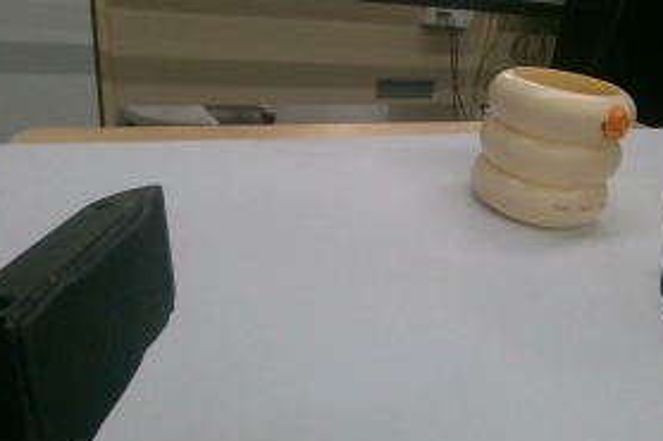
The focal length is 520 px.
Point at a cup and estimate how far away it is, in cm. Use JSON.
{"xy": [552, 146], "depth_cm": 35.2}
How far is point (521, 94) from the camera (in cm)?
35.6
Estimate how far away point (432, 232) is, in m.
0.350
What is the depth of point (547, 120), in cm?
34.5
